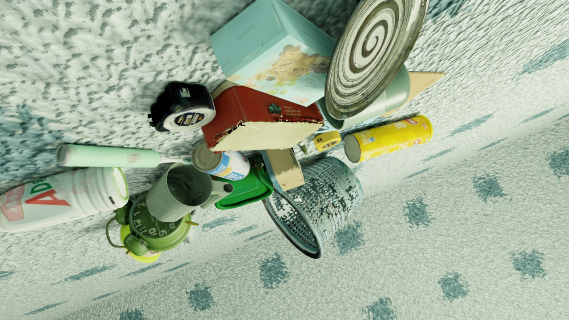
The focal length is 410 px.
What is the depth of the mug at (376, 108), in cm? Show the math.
Edges: (316, 132), (409, 94)
True size across the view ≈ 14.1 cm
Size in pixels = √((409 - 316)² + (132 - 94)²) = 100 px
Depth = focal length × true size / size in pixels = 410 × 14.1 / 100 = 57.8 cm
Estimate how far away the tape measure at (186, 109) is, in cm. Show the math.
Edges: (147, 114), (215, 114)
True size across the view ≈ 7.9 cm
Size in pixels = 215 - 147 = 68 px
Depth = focal length × true size / size in pixels = 410 × 7.9 / 68 = 47.6 cm
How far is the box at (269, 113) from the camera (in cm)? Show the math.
Edges: (211, 95), (323, 123)
True size across the view ≈ 15.7 cm
Size in pixels = √((323 - 211)² + (123 - 95)²) = 115 px
Depth = focal length × true size / size in pixels = 410 × 15.7 / 115 = 56.0 cm
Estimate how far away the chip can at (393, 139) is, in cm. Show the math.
Edges: (344, 151), (432, 127)
True size across the view ≈ 21.6 cm
Size in pixels = √((432 - 344)² + (151 - 127)²) = 91 px
Depth = focal length × true size / size in pixels = 410 × 21.6 / 91 = 97.3 cm
